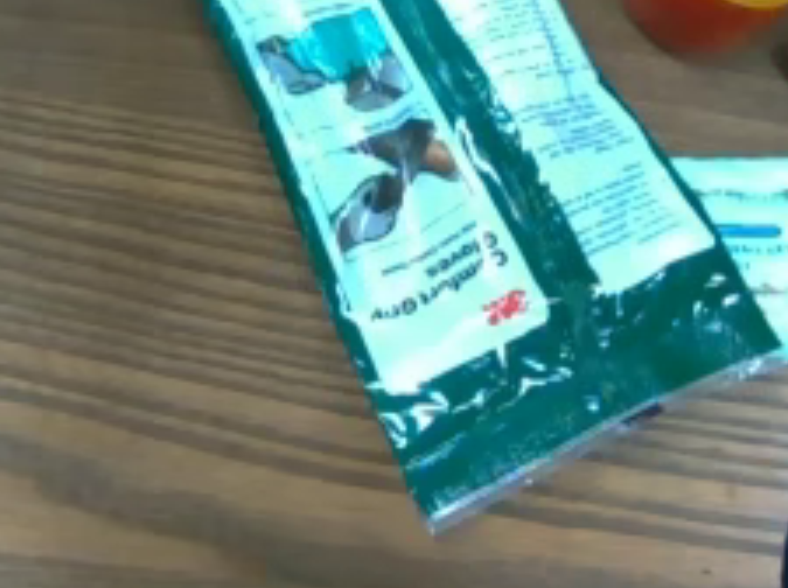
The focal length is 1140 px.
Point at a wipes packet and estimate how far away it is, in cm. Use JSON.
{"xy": [534, 292], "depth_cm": 37.6}
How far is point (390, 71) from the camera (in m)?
0.409
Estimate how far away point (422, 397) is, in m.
0.369
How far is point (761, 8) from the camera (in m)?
0.421
